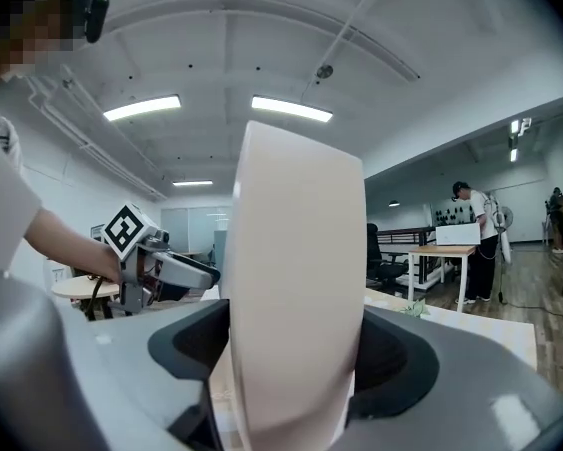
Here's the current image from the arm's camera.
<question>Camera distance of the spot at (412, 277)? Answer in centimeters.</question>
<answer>151.2 centimeters.</answer>
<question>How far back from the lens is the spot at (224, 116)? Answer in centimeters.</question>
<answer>283.6 centimeters.</answer>
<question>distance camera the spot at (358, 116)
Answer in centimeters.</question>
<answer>267.7 centimeters.</answer>
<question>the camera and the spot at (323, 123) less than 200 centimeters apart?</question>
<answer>No.</answer>
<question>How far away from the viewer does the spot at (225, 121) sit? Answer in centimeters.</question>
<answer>299.6 centimeters.</answer>
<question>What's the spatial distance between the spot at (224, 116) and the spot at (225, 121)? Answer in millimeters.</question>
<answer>162 millimeters.</answer>
